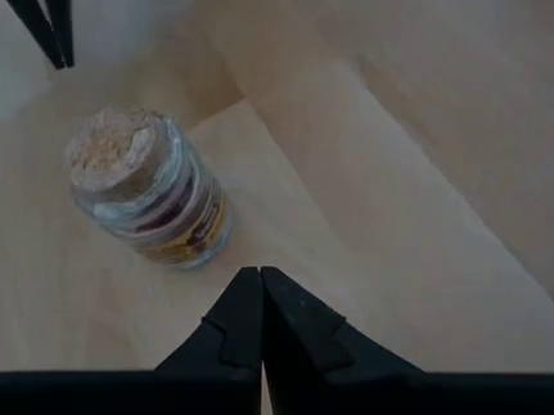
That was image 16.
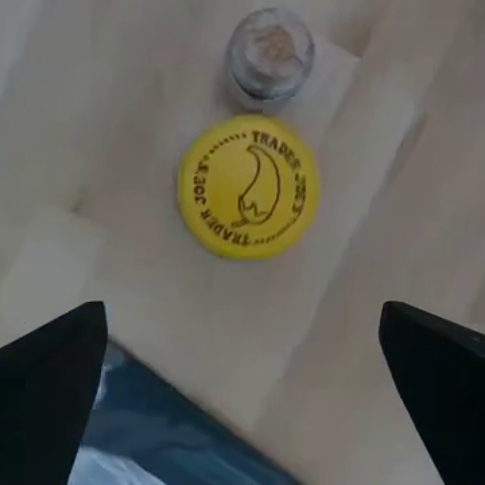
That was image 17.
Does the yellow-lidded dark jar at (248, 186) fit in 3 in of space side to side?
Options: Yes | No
Yes
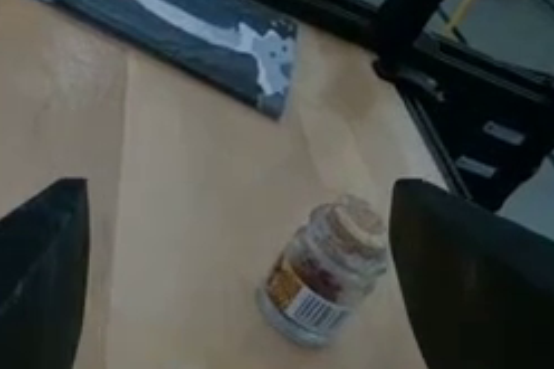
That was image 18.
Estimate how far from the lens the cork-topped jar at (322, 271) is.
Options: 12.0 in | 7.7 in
12.0 in
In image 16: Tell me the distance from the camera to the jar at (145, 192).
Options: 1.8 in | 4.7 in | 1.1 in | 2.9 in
4.7 in
